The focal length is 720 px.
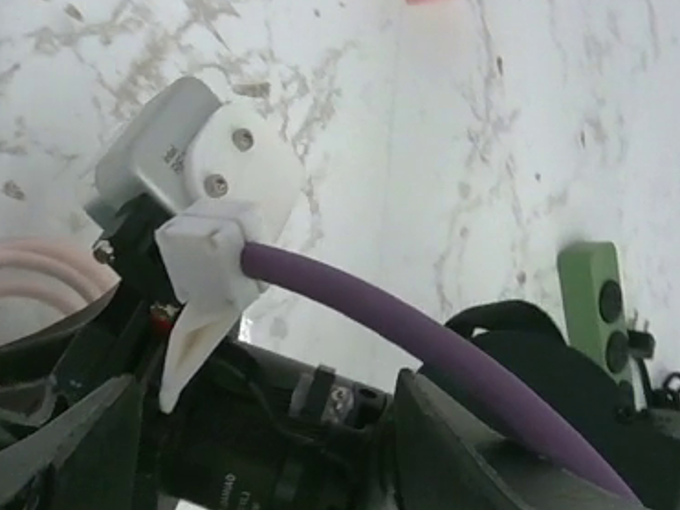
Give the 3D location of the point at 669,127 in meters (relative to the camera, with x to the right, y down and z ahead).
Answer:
(0.333, -0.128, 0.769)

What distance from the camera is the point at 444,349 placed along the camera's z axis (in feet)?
0.46

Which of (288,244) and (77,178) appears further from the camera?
(288,244)

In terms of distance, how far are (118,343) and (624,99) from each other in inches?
24.51

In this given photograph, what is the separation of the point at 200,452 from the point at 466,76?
0.40m

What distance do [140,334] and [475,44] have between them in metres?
0.42

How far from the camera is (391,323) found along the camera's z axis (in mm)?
145

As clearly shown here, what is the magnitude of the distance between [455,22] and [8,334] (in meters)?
0.38

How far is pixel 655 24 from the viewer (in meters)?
0.75

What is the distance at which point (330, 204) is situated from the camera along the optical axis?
443mm

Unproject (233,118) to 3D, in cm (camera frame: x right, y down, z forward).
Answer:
(-2.6, -3.3, 17.6)

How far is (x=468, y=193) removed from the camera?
538 mm

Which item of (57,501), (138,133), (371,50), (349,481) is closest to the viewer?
(57,501)

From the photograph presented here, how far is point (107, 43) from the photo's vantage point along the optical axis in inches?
13.55

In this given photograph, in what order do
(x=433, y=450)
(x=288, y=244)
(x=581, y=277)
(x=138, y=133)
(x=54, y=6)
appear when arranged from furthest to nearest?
(x=581, y=277) > (x=288, y=244) > (x=54, y=6) > (x=138, y=133) > (x=433, y=450)

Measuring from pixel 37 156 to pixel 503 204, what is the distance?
36.0 centimetres

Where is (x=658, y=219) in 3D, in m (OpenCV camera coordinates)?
(0.316, -0.034, 0.748)

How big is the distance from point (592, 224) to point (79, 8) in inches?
18.96

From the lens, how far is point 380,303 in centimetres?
14.7

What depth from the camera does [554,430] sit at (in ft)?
0.43

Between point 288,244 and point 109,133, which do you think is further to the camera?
point 288,244

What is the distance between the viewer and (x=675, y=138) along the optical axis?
776 millimetres

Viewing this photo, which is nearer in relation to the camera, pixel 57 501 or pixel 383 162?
pixel 57 501
